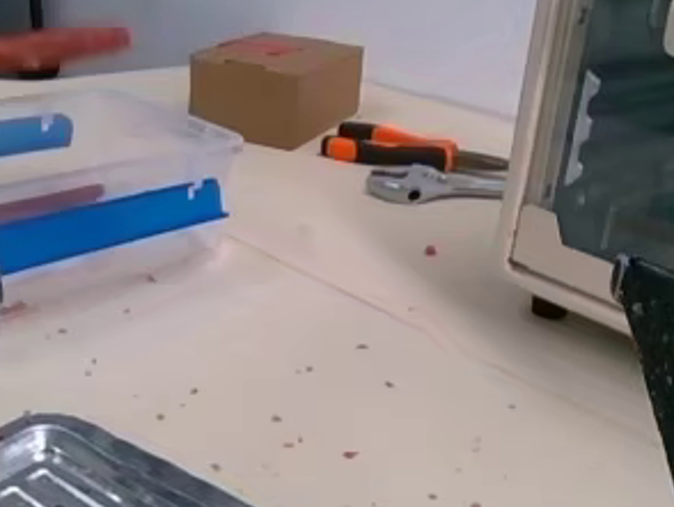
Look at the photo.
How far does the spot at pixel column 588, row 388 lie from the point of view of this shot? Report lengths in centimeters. The spot at pixel column 588, row 388 sits about 39.6 centimeters away.
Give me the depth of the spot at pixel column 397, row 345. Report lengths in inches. Its depth is about 16.4 inches.
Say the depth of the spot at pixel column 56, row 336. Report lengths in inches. Around 15.5 inches.
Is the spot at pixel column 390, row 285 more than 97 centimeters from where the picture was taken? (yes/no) No.
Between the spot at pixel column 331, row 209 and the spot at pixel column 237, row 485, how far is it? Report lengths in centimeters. Best guess: 29.2 centimeters.
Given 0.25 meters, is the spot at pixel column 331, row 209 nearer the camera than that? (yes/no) No.
